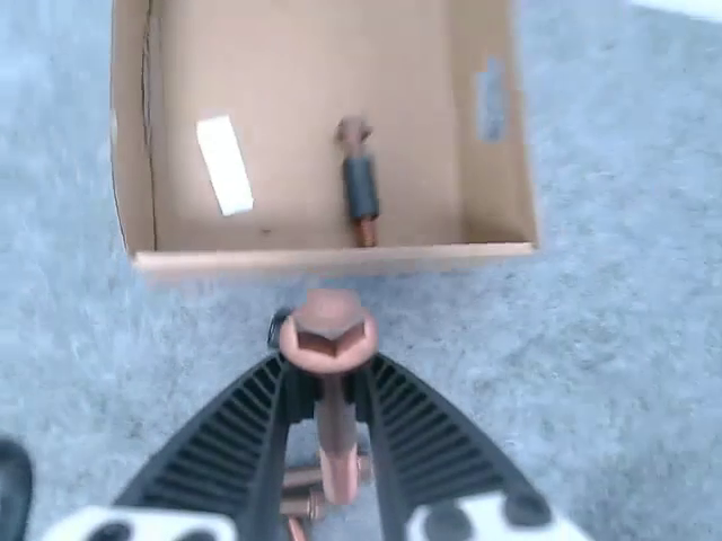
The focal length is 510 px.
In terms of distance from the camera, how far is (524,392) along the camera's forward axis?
0.979 feet

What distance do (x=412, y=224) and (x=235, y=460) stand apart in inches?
8.06

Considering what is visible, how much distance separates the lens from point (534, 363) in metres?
0.298

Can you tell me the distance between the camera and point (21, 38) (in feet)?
0.700

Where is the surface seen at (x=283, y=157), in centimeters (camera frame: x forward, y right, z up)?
(26.6, -3.5, 5.6)

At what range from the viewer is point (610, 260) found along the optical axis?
307 millimetres

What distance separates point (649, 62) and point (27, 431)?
1.242ft

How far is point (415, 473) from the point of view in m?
0.083

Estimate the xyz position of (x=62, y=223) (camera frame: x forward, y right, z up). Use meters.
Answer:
(0.222, -0.124, 0.018)

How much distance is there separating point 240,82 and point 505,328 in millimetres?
195

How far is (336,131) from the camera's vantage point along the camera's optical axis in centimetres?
27.3

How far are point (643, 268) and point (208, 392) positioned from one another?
263 mm

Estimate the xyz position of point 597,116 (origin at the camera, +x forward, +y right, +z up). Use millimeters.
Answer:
(296, 141, 85)

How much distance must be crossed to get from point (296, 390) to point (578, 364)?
9.71 inches

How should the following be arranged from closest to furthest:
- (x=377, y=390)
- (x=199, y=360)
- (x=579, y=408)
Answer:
(x=377, y=390) → (x=199, y=360) → (x=579, y=408)

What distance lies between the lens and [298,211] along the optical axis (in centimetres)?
26.7

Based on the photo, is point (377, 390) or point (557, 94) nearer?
point (377, 390)

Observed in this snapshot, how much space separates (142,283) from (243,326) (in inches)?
1.96

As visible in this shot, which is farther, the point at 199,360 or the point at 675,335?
the point at 675,335

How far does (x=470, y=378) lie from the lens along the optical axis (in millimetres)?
288

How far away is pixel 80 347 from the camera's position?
229mm

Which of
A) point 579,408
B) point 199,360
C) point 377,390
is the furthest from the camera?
point 579,408

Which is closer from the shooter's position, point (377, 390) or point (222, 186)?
point (377, 390)
